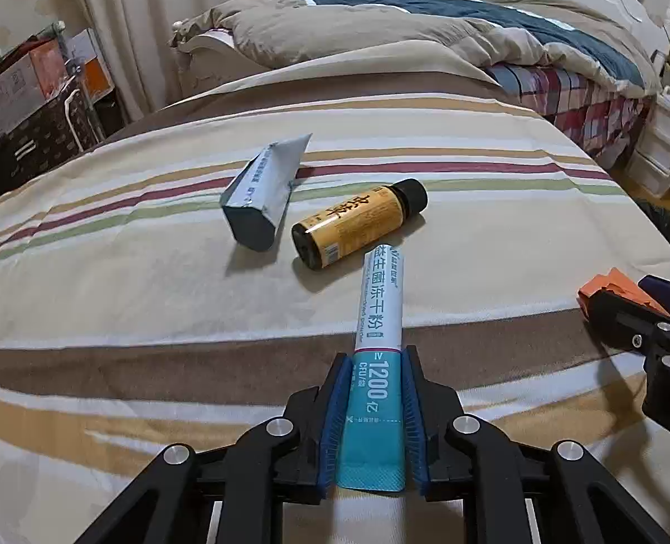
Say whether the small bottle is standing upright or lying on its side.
Lying on its side
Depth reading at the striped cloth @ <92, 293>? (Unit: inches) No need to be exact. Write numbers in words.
Six inches
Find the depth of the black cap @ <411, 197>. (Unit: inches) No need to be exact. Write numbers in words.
Six inches
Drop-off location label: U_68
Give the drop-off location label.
U_68
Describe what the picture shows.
A black gripper with blue pads is around a slim packet on a striped cloth, with other small items nearby and a bed in the background.
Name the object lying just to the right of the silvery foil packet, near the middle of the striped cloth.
It is a small bottle with a yellow-orange label.
